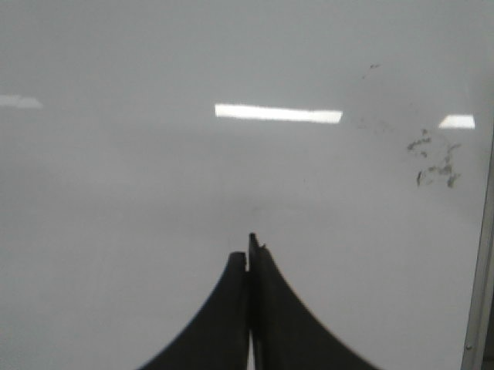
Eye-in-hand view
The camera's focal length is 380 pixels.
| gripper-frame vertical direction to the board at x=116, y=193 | down |
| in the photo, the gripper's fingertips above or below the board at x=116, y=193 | below |
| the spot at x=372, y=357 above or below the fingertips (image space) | below |
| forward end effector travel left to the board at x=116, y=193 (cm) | 24 |
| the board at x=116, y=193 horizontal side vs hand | left |
